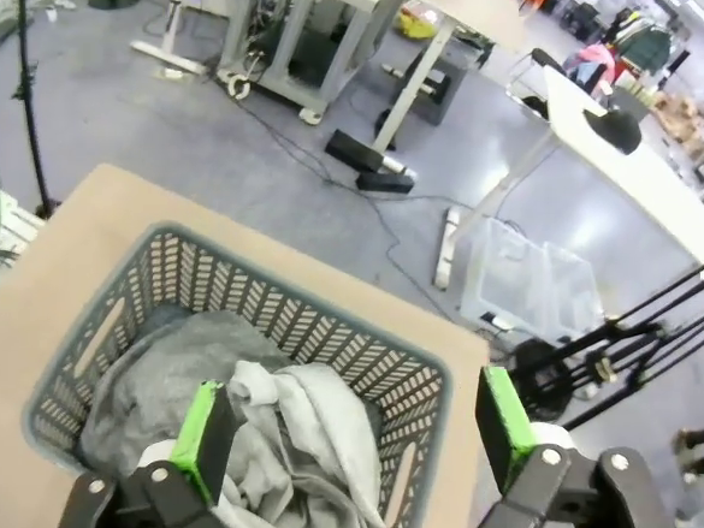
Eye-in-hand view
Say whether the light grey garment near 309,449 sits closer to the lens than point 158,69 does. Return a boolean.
true

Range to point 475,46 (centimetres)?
333 cm

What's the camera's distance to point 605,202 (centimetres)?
301 cm

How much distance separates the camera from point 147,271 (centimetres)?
37 cm

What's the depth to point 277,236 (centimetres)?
167 cm

